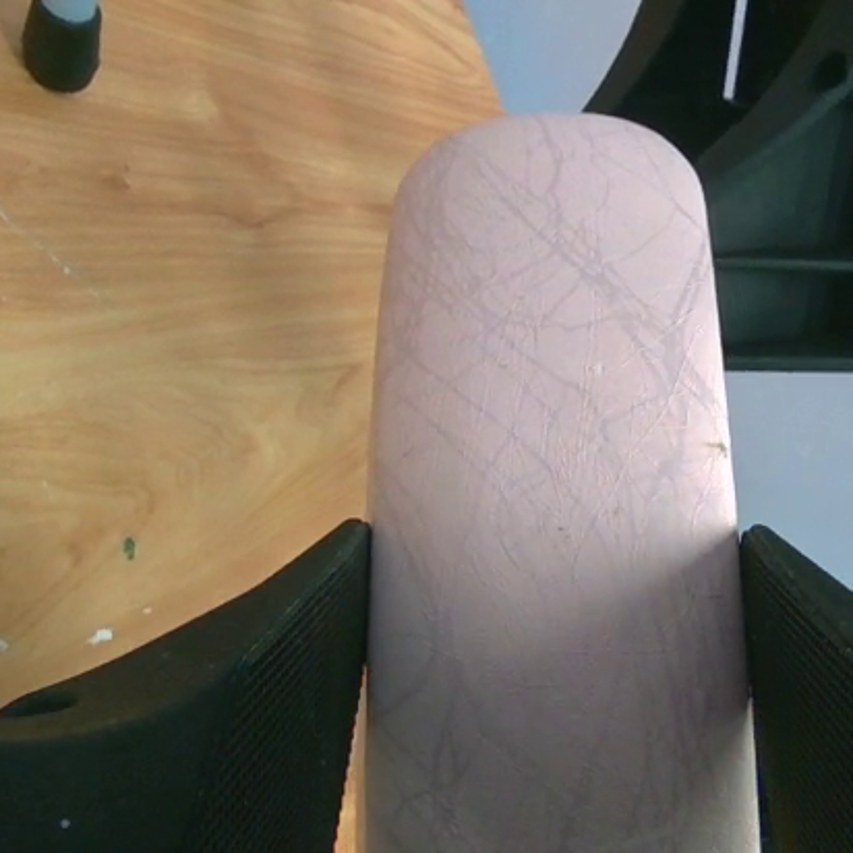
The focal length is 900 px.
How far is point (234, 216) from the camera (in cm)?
32.4
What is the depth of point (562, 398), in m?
0.140
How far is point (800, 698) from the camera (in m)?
0.113
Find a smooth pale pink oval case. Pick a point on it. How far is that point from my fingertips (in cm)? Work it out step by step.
Where the fingertips would meet: pixel (558, 545), depth ≈ 14.9 cm
Smooth pale pink oval case: pixel (562, 806), depth ≈ 13.0 cm
Ahead = object depth − fingertip depth = 13.0 − 14.9 = -1.9 cm
Right of the fingertips ≈ 0.1 cm
Down from the fingertips ≈ 3.6 cm
Total distance = √(ahead² + right² + down²) = √((-1.9)² + 0.1² + 3.6²) = 4.1 cm
